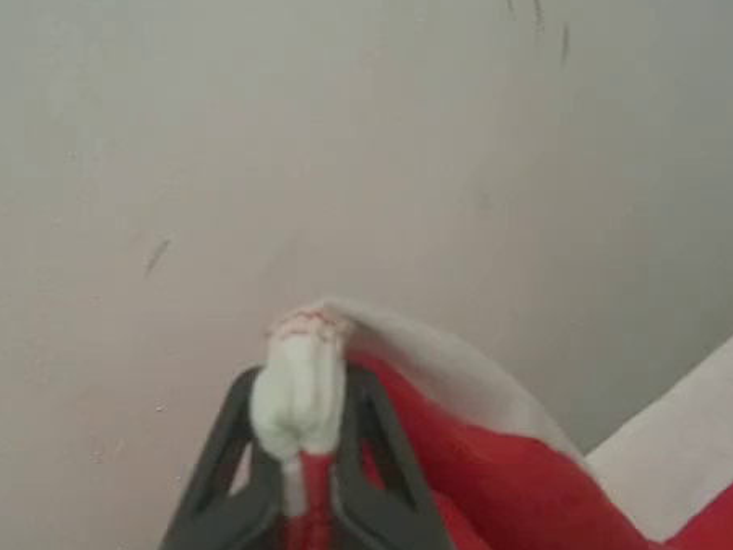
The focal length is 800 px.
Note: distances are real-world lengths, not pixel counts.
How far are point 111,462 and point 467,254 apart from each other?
154 millimetres

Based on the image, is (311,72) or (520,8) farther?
(520,8)

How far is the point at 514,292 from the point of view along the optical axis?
339 mm

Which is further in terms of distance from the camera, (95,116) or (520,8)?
(520,8)

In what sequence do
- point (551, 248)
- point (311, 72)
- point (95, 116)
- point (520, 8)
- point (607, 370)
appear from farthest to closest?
point (607, 370), point (551, 248), point (520, 8), point (311, 72), point (95, 116)

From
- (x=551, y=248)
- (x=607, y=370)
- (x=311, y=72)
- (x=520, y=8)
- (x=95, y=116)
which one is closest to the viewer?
(x=95, y=116)

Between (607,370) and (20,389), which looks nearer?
(20,389)

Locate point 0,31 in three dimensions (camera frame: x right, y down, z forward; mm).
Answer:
(-98, -65, 210)

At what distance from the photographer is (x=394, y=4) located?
0.264 metres

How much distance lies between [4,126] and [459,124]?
154 mm

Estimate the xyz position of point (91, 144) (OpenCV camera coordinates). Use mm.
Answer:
(-81, -38, 233)

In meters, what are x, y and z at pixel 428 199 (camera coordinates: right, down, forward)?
(0.022, -0.028, 0.300)

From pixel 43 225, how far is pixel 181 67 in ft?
0.204

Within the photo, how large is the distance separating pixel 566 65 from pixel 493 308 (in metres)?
0.100

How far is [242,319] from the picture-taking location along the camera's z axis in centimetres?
28.0

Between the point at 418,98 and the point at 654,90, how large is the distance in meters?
0.115

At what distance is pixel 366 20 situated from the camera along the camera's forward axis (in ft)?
0.857

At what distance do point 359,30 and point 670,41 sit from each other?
0.144 metres

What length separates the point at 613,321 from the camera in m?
0.377

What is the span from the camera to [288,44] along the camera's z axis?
0.825 ft

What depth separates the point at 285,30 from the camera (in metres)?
0.249

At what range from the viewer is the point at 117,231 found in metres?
0.247

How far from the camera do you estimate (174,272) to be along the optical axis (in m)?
0.261
